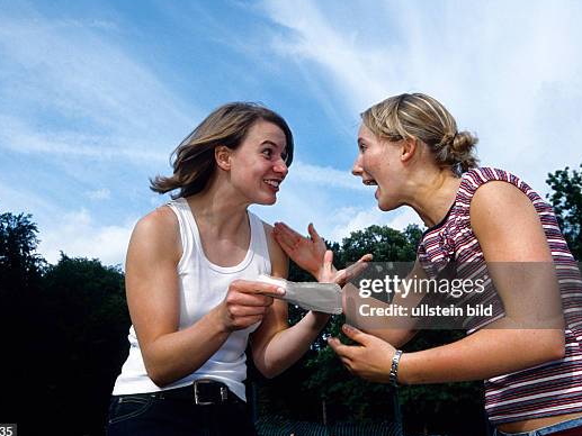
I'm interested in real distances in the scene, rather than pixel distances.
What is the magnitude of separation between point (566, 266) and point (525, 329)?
458 mm

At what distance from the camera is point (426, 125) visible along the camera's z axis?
360 cm

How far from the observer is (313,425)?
3183 centimetres

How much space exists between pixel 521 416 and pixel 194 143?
88.2 inches

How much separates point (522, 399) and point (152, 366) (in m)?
1.63

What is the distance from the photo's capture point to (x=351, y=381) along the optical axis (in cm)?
4790

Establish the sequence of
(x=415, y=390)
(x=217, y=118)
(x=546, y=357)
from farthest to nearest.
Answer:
(x=415, y=390) > (x=217, y=118) > (x=546, y=357)

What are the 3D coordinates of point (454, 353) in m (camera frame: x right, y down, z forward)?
(0.64, 0.53, 2.79)

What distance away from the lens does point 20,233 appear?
35.2 metres

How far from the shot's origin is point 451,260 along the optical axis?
10.9ft

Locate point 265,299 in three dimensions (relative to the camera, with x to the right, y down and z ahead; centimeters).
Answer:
(-11, 34, 298)

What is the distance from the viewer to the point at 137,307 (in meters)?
3.37

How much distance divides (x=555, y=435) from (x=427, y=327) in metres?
1.16

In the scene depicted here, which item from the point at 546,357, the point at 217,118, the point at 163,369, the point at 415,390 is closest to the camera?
the point at 546,357

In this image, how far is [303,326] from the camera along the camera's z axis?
3613mm

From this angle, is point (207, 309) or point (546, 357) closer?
point (546, 357)

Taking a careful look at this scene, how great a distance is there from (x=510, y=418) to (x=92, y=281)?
4697 centimetres

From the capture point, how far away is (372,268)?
3.74 meters

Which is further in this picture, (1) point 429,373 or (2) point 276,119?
(2) point 276,119

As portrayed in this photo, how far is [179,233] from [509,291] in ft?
5.49

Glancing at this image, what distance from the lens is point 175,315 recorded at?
11.1 feet

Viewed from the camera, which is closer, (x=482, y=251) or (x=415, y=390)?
(x=482, y=251)

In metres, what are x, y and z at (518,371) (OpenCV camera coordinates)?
(0.93, 0.63, 2.91)
